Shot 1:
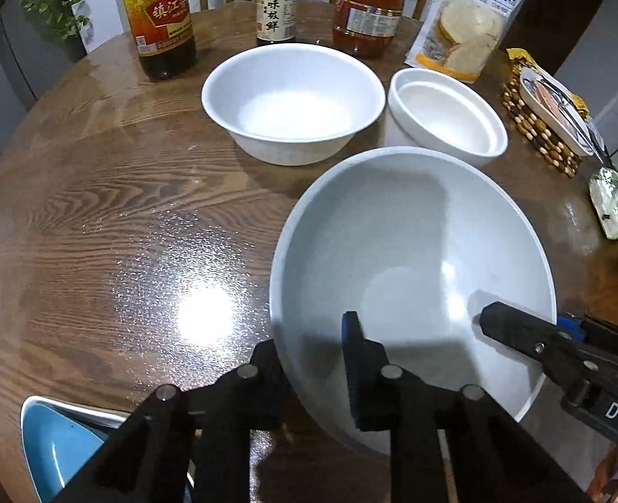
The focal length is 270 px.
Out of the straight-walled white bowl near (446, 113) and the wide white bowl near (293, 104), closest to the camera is the straight-walled white bowl.
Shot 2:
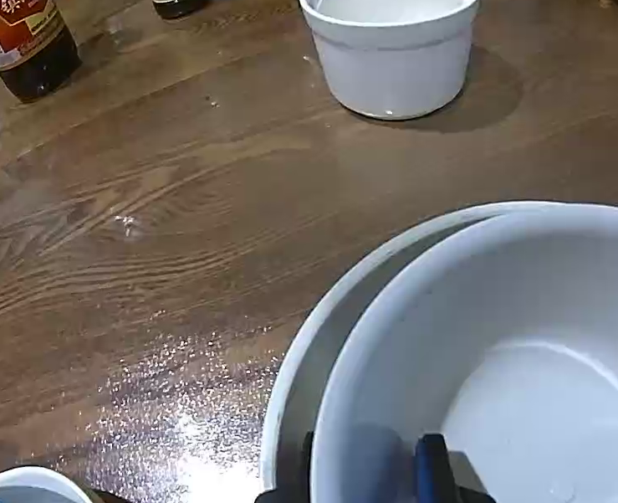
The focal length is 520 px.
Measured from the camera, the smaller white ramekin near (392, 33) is 19.9cm away.
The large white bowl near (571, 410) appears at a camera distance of 12.1cm.
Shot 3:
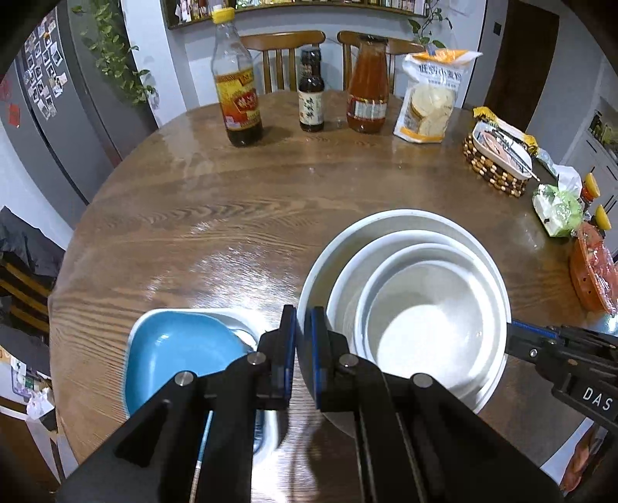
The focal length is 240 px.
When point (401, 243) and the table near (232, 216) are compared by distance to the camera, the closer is point (401, 243).
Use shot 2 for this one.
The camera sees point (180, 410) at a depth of 18.3cm.
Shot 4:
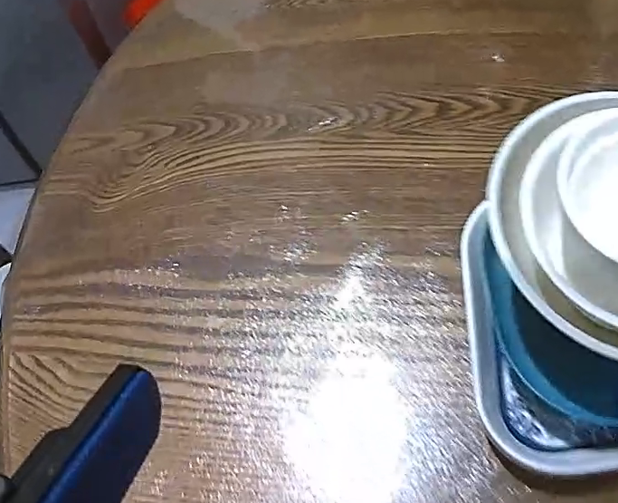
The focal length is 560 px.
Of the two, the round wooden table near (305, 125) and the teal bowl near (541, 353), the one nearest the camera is the teal bowl.
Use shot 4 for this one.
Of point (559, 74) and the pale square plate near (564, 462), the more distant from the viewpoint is point (559, 74).
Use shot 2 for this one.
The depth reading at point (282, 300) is 20.2cm.
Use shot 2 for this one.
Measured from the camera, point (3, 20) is 28.6cm away.
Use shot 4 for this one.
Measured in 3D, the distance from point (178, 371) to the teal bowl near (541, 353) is 18.2cm.
